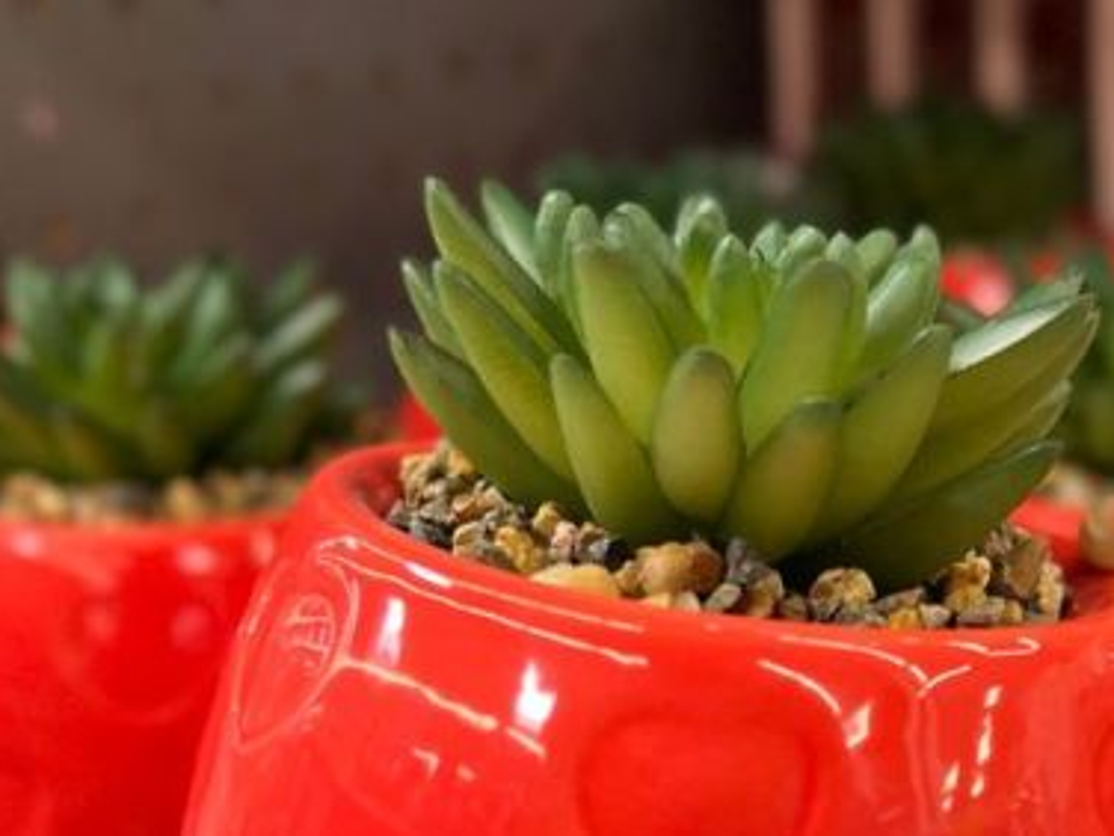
Depth of the green succulent plant near (739, 377) from the viewer in inches? Format: JSON
Answer: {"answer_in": 11.8}
Tell me: pixel (66, 701) or pixel (152, 10), which is nearer the camera? Format: JSON
Answer: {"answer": "pixel (66, 701)"}
what depth is pixel (756, 543) at
Report lengths in inches. Format: JSON
Answer: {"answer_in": 12.0}
If you measured straight from pixel (756, 543) to the green succulent plant near (739, 377) with a ruler, what would you get in inches? Format: JSON
Answer: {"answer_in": 0.7}
What is the distance between the camera and pixel (679, 315) in inches? Format: JSON
Answer: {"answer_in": 11.9}
